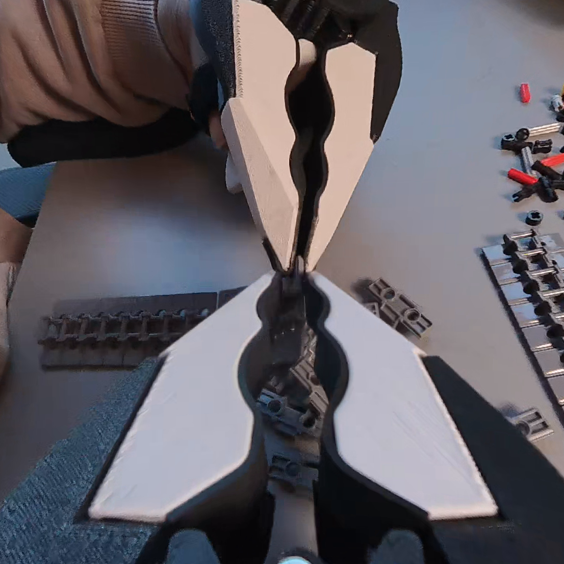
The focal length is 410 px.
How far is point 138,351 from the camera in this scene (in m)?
0.21

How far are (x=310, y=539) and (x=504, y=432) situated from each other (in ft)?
0.35

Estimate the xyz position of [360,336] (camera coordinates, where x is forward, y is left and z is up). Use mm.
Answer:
(101, -20, -14)

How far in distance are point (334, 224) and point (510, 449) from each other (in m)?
0.11

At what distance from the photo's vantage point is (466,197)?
0.23m

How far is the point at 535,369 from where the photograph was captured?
167mm

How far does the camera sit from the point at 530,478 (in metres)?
0.06

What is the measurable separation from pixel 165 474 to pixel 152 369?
29 mm

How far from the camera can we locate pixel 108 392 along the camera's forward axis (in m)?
0.20

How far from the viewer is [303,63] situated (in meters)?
0.19

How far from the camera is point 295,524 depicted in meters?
0.15

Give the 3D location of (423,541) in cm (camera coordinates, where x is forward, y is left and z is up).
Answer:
(5.8, -2.1, -3.9)

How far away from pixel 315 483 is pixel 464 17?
376 mm

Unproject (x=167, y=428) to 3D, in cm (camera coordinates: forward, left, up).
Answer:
(7.6, 2.1, -2.8)

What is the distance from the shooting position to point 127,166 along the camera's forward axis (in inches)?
12.48

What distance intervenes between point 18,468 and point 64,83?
245 mm

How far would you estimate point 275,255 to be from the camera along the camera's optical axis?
15.5cm
